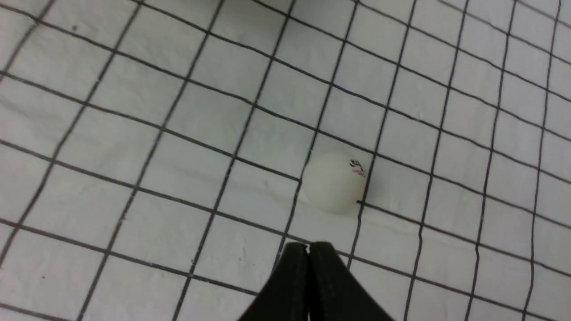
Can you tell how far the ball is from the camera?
252 mm.
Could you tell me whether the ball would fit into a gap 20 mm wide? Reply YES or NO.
NO.
